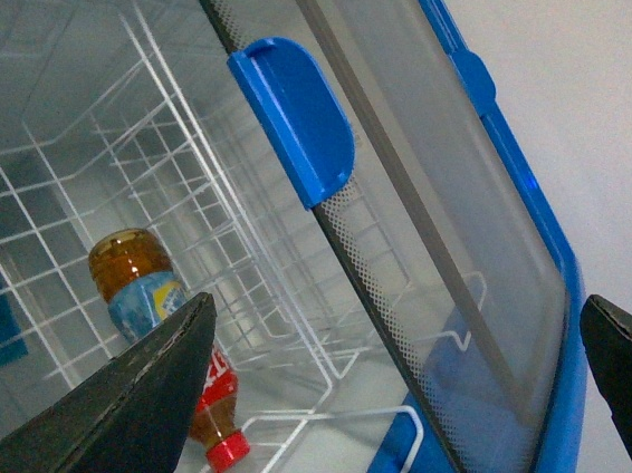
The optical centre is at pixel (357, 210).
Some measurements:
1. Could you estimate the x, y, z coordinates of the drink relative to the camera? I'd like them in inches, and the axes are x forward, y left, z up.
(14.4, 7.1, -3.0)
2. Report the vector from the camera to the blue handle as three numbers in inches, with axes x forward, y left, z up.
(8.0, 1.1, 1.6)
